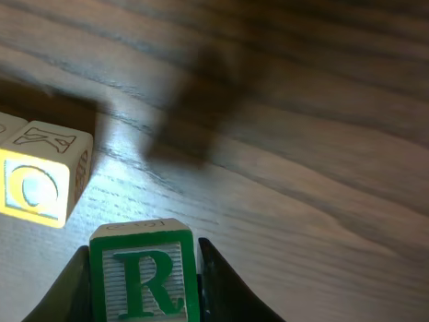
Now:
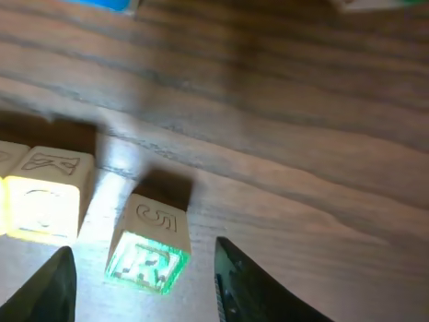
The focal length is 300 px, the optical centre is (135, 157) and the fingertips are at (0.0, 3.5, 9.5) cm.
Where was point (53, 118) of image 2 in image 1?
[54, 93]
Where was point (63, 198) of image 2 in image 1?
[53, 177]
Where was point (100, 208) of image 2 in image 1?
[95, 192]
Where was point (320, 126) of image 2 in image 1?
[331, 119]
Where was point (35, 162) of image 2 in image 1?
[27, 137]
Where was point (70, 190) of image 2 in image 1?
[60, 169]
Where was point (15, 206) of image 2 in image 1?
[3, 180]
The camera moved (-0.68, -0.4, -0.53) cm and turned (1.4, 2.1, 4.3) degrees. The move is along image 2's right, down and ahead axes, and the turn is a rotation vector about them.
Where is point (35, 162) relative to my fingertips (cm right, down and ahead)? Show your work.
Match in image 1: (27, 137)
Lens distortion: small
With the camera's turn undone = (27, 137) rotated by (-1.4, -2.1, -4.3) degrees = (14, 153)
Parallax in x = 14 - 35 = -21 px
Pixels from centre = 14 - 135 = -121 px
Depth = (focal length * move right - pixels from centre * move ahead) / parallax = (300 * (-0.68) - (-121) * (-0.53)) / (-21) = (-204 - 64.13) / (-21) = -268.13 / (-21) = 12.8 cm
Right of the camera = (x - centre x) * depth / focal length = (35 - 135) * 12.8 / 300 = -4.3 cm
Down from the camera = (y - centre y) * depth / focal length = (162 - 157) * 12.8 / 300 = 0.2 cm
From the fingertips = (right, down, depth) - fingertips = (-4.3, 0.2, 12.8) - (0.0, 3.5, 9.5) = (-4.3, -3.3, 3.3) cm
Would the fingertips close on that exact spot? no
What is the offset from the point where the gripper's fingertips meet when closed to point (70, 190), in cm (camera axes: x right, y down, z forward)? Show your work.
Match in image 1: (60, 169)
Lens distortion: small
With the camera's turn undone = (60, 169) rotated by (-1.4, -2.1, -4.3) degrees = (49, 183)
Parallax in x = 49 - 70 = -21 px
Pixels from centre = 49 - 135 = -86 px
Depth = (focal length * move right - pixels from centre * move ahead) / parallax = (300 * (-0.68) - (-86) * (-0.53)) / (-21) = (-204 - 45.58) / (-21) = -249.58 / (-21) = 11.9 cm
Right of the camera = (x - centre x) * depth / focal length = (70 - 135) * 11.9 / 300 = -2.6 cm
Down from the camera = (y - centre y) * depth / focal length = (190 - 157) * 11.9 / 300 = 1.3 cm
From the fingertips = (right, down, depth) - fingertips = (-2.6, 1.3, 11.9) - (0.0, 3.5, 9.5) = (-2.6, -2.2, 2.4) cm
Would the fingertips close on that exact spot? no
